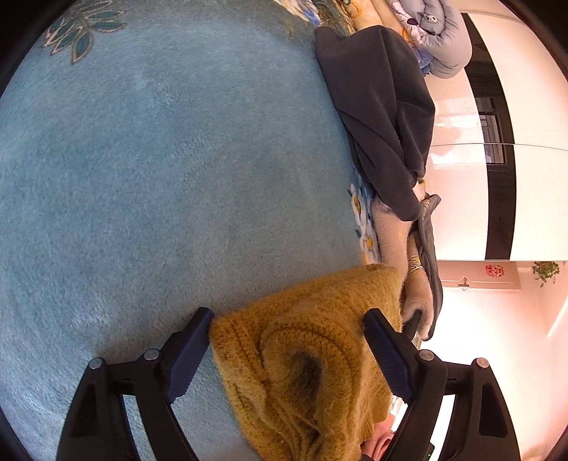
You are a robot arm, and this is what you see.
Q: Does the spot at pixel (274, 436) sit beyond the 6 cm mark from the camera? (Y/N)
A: Y
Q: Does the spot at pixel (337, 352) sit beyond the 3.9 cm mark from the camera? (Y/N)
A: Y
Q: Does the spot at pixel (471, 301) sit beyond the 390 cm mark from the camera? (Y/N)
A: N
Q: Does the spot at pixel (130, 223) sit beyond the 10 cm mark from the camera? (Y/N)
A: N
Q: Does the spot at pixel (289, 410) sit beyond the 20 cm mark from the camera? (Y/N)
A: N
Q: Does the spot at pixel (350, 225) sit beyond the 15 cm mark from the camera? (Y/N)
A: Y
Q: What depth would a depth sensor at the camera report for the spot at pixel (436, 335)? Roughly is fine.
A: approximately 213 cm
